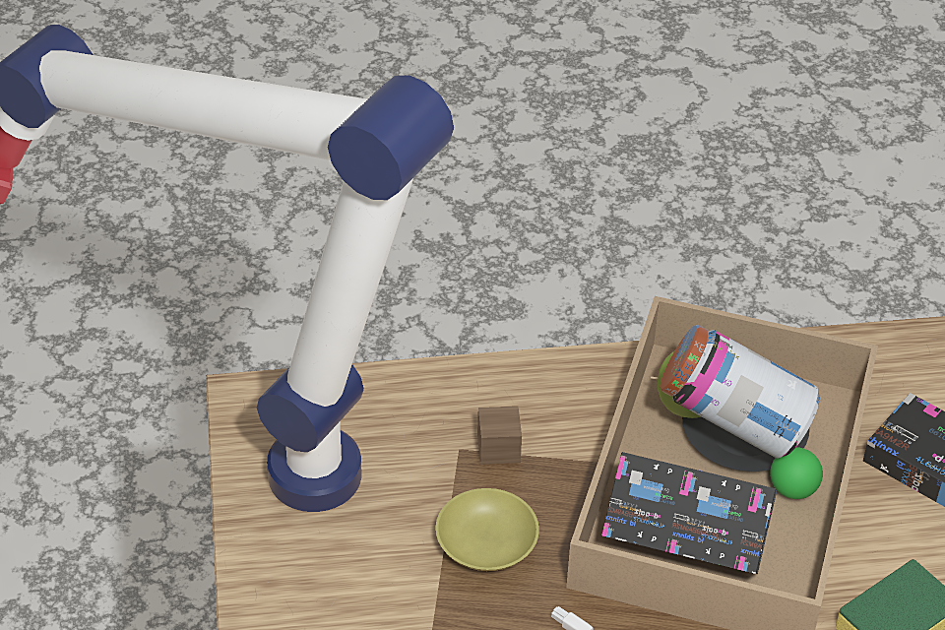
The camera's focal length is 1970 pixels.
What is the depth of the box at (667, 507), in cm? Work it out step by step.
True size ≈ 16.6 cm
Edge pixels: (611, 494), (767, 531)
Size in pixels = sqrt((767 - 611)^2 + (531 - 494)^2) = 160 px
Depth = focal length * true size / size in pixels = 1970 * 16.6 / 160 = 204.4 cm
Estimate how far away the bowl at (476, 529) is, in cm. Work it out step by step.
True size ≈ 10.9 cm
Edge pixels: (436, 529), (538, 529)
Size in pixels = 538 - 436 = 102 px
Depth = focal length * true size / size in pixels = 1970 * 10.9 / 102 = 210.5 cm
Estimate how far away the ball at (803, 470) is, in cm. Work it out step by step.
True size ≈ 5.6 cm
Edge pixels: (773, 486), (820, 462)
Size in pixels = sqrt((820 - 773)^2 + (486 - 462)^2) = 53 px
Depth = focal length * true size / size in pixels = 1970 * 5.6 / 53 = 208.2 cm
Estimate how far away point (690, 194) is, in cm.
385.3
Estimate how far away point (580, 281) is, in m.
3.677
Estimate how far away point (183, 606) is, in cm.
313.8
